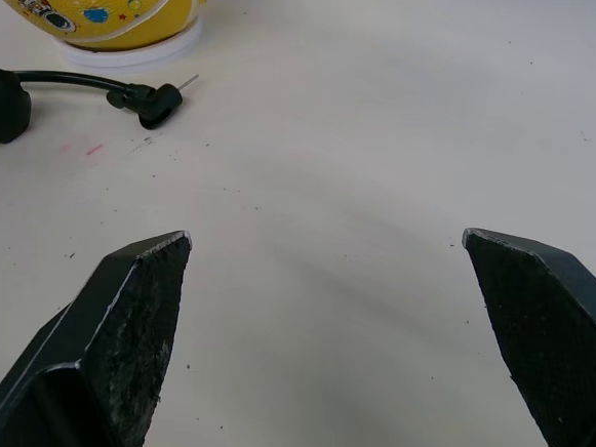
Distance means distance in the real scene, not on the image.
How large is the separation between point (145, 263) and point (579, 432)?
0.08m

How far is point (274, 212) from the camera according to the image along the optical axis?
197 millimetres

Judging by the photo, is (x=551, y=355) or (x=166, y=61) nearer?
(x=551, y=355)

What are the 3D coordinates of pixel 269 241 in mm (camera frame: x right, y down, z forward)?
(-13, 8, 184)

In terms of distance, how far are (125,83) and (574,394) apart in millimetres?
274

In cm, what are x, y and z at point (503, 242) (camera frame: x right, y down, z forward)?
(4.4, 0.4, 8.7)

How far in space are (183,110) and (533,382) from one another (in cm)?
23.7

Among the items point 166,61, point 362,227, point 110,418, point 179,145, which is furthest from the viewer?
point 166,61

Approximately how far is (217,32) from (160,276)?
300 mm

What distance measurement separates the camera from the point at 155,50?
29.6 cm

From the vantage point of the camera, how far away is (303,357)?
13.7cm

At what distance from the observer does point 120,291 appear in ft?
0.21

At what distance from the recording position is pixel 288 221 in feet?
0.63

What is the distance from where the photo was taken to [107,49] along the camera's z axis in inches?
11.55

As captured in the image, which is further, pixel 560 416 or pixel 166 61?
pixel 166 61

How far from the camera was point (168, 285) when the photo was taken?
8.5cm

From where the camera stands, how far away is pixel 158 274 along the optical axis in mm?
80
